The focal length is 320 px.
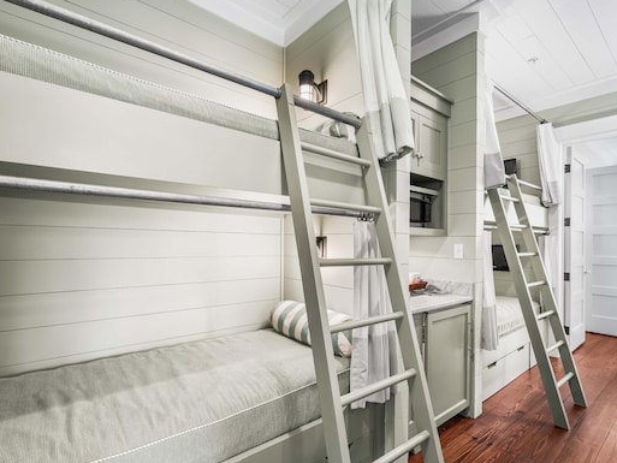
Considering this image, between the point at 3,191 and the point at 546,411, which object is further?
the point at 546,411

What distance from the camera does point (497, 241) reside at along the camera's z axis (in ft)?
12.1

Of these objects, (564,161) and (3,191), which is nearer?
(3,191)

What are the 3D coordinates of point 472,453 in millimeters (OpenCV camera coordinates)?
(951, 1298, 1862)

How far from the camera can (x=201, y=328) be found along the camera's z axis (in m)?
2.13

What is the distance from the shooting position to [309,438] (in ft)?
4.56

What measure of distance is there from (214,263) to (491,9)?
8.67ft

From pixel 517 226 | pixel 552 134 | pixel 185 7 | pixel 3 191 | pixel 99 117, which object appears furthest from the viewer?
pixel 552 134

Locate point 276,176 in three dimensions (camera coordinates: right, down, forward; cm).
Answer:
(-13, -22, 128)

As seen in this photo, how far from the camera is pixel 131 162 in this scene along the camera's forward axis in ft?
3.08

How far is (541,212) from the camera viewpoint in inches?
138

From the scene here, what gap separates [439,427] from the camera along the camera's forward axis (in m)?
2.15

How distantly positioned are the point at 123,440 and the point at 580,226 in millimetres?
4841

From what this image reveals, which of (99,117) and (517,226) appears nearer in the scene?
(99,117)

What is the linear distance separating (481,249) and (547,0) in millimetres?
1749

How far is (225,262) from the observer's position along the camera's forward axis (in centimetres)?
228

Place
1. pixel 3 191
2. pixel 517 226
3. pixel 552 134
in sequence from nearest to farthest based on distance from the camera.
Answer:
pixel 3 191 < pixel 517 226 < pixel 552 134

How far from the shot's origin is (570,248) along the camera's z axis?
3557 millimetres

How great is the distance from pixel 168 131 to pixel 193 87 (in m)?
1.38

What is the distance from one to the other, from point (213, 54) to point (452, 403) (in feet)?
9.52

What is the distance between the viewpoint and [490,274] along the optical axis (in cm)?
237

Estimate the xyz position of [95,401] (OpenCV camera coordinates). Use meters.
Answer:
(-0.83, 0.66, 1.22)

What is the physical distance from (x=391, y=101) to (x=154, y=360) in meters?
1.79
